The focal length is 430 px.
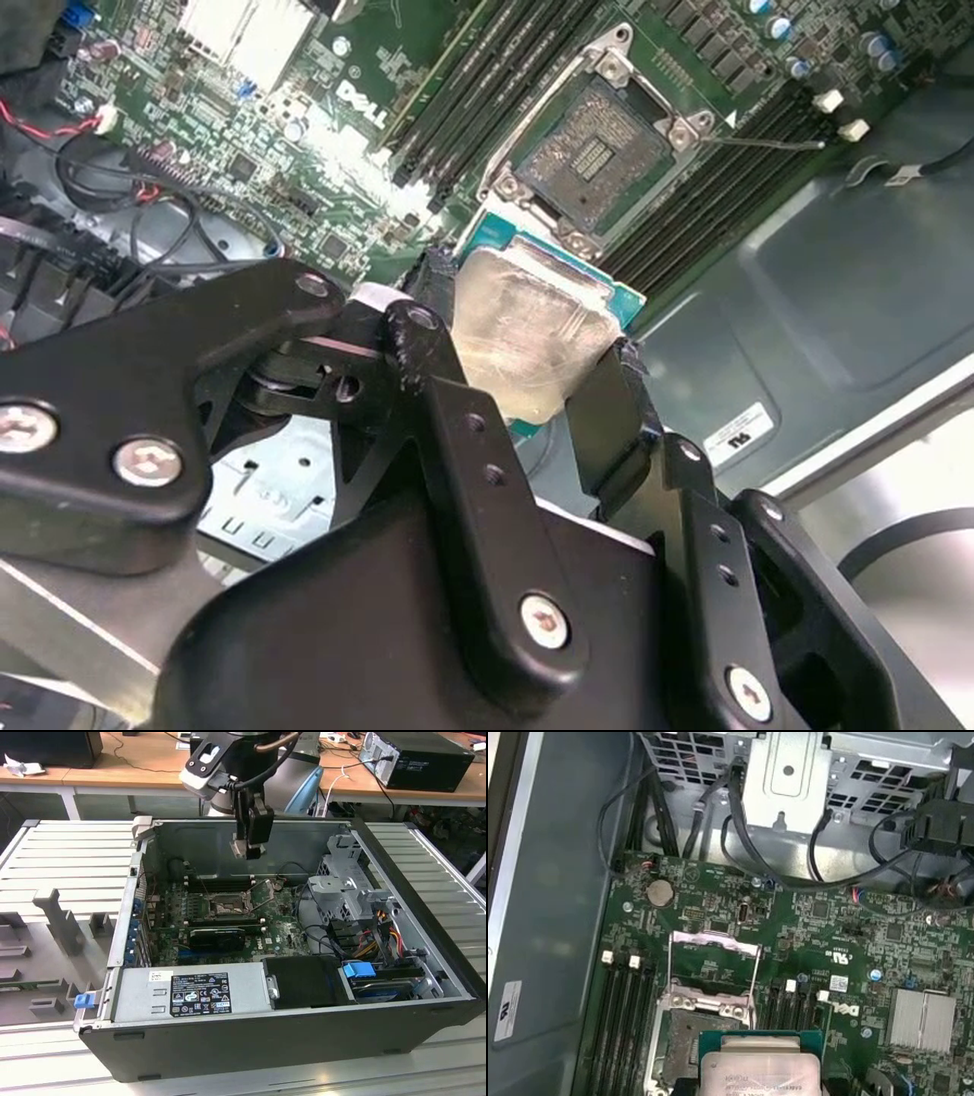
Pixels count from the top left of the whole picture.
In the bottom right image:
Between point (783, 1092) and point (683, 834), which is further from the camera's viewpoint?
point (683, 834)

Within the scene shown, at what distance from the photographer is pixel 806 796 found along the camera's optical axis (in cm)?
25.5

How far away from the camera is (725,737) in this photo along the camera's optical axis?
0.882 feet

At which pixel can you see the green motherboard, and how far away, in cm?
(858, 948), 32.5 cm

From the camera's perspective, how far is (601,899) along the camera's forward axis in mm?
328

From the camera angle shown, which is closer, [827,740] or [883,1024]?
[827,740]

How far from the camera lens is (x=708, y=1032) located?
157 mm

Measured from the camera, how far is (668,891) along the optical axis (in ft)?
1.078

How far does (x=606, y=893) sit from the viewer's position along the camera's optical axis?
0.331 meters

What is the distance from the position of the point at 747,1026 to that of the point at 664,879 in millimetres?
129

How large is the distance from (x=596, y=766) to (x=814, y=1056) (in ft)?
0.735

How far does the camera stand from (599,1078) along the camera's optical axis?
31.7 cm

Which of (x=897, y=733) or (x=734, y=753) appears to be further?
(x=734, y=753)

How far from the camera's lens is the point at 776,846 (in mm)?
350

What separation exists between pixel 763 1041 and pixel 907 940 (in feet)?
0.681

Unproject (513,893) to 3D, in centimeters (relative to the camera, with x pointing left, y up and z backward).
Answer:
(9.5, 0.9, -19.0)

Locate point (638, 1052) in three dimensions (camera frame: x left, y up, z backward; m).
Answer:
(0.069, -0.103, -0.319)

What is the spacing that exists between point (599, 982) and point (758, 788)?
0.186m
